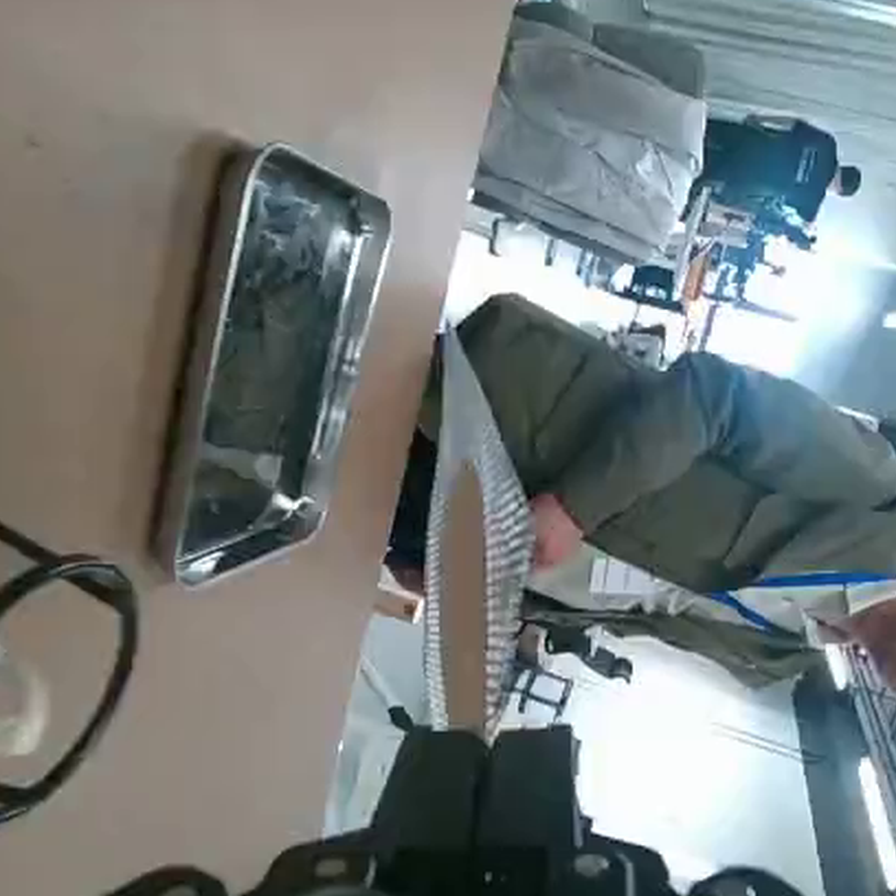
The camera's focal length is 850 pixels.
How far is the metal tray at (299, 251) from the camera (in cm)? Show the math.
True size ≈ 26.4 cm
Opposite edges: (231, 569), (315, 165)
Size in the image = √((315 - 231)² + (569 - 165)²) = 413 px
Distance = focal length · true size / size in the image = 850 · 26.4 / 413 = 54.3 cm
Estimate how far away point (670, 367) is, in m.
1.031
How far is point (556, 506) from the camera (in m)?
0.995
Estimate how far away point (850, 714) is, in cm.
696.4
